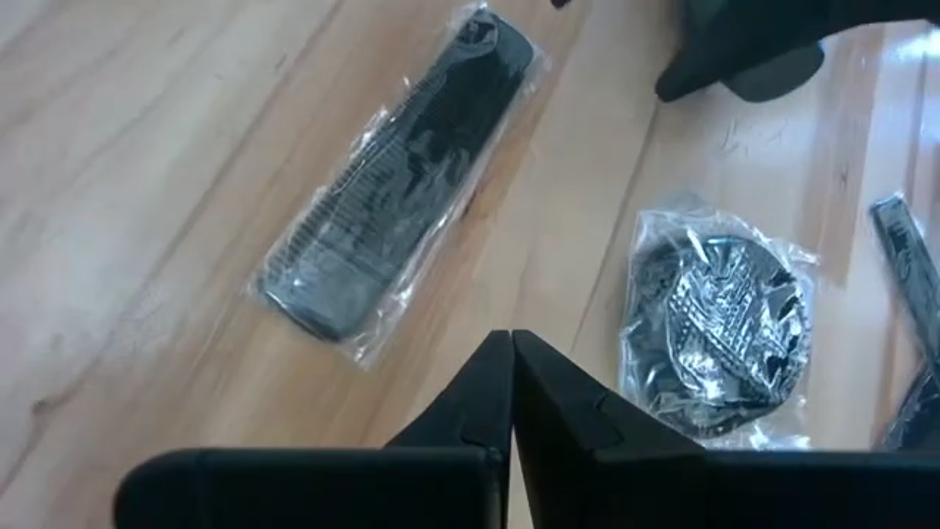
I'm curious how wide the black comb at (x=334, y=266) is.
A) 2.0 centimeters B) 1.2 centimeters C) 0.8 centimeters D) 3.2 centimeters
D
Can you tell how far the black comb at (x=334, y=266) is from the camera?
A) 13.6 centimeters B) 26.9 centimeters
A
